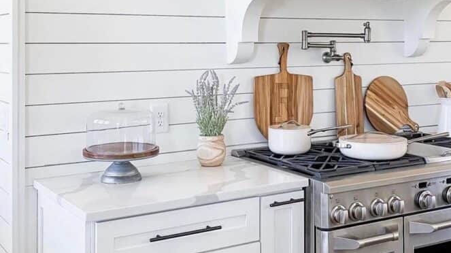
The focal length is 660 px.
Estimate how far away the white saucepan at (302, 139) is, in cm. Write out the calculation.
Edges: (270, 126), (347, 129)
True span ≈ 31.8 cm
Span in pixels = √((347 - 270)² + (129 - 126)²) = 77 px
Distance from the camera = focal length × true span / span in pixels = 660 × 31.8 / 77 = 272.6 cm
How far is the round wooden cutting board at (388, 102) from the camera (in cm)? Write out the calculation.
Edges: (391, 77), (391, 134)
True span ≈ 28.1 cm
Span in pixels = 134 - 77 = 57 px
Distance from the camera = focal length × true span / span in pixels = 660 × 28.1 / 57 = 325.4 cm
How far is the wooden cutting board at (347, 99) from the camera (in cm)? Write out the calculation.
Edges: (345, 52), (351, 135)
True span ≈ 39.1 cm
Span in pixels = √((351 - 345)² + (135 - 52)²) = 83 px
Distance from the camera = focal length × true span / span in pixels = 660 × 39.1 / 83 = 310.9 cm
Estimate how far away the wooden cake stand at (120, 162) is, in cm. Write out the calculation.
Edges: (82, 155), (159, 151)
True span ≈ 26.9 cm
Span in pixels = √((159 - 82)² + (155 - 151)²) = 77 px
Distance from the camera = focal length × true span / span in pixels = 660 × 26.9 / 77 = 230.6 cm
